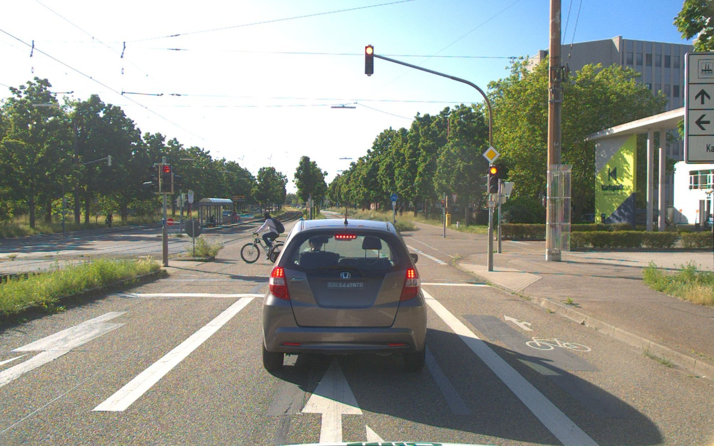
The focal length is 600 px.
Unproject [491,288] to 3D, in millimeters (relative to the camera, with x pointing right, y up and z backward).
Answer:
(3037, -1568, -14235)

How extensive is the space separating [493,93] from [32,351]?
57.2m

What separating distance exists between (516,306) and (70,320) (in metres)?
7.67

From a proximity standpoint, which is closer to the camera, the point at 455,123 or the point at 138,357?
the point at 138,357

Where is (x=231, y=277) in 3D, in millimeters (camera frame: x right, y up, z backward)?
(-3459, -1459, -15779)

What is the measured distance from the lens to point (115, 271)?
12.8 metres

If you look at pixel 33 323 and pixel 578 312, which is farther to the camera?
pixel 578 312

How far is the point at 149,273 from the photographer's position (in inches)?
593

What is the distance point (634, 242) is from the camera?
3211 cm

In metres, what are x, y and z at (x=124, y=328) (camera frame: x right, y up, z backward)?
(-3.32, -1.45, -8.33)

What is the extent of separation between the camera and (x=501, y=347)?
745 centimetres

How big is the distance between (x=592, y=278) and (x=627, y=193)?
122 ft

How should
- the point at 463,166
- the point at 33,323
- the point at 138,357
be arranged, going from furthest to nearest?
the point at 463,166 > the point at 33,323 > the point at 138,357

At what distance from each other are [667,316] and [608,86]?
52216 millimetres

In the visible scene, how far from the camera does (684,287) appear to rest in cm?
1256

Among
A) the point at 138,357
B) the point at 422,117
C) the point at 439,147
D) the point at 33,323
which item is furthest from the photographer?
the point at 422,117

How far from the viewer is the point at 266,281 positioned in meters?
14.9

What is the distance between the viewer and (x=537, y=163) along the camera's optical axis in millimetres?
54200

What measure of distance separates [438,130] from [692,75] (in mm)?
56986

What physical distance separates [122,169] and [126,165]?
7490 mm

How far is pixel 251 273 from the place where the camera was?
55.7 ft

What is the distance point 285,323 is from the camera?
5.66 meters

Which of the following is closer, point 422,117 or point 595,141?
point 595,141
